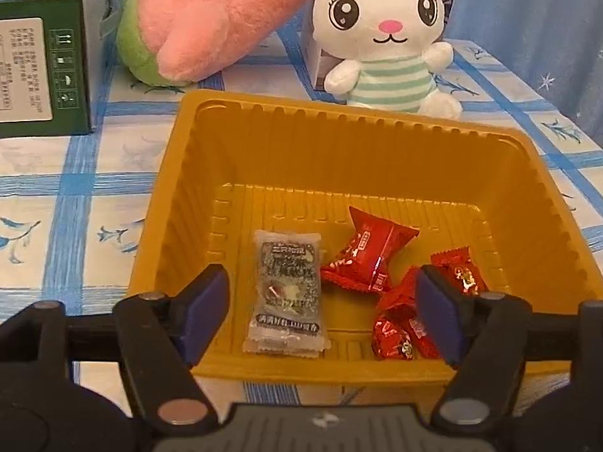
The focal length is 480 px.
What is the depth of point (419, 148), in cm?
36.5
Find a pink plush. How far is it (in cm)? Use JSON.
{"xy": [206, 7], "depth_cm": 41.9}
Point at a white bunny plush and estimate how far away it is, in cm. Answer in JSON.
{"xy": [377, 18], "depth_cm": 39.8}
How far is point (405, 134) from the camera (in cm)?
35.8
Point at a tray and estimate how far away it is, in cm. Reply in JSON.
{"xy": [245, 164], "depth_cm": 35.8}
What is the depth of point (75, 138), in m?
0.380
